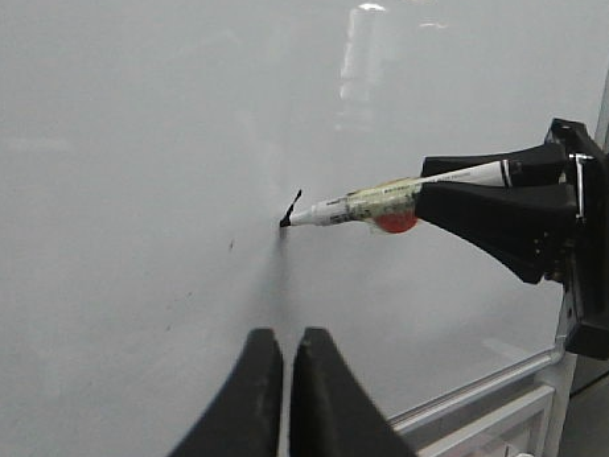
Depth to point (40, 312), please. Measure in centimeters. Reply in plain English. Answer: From the viewpoint of this photo, point (40, 312) is 29.0 cm away.
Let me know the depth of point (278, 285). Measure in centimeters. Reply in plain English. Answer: From the viewpoint of this photo, point (278, 285) is 39.5 cm away.
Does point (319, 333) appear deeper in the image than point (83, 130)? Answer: no
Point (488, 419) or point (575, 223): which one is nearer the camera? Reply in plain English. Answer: Looking at point (488, 419) and point (575, 223), the camera sits closer to point (575, 223).
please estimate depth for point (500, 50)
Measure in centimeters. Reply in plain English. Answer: The picture puts point (500, 50) at a depth of 50.0 cm.
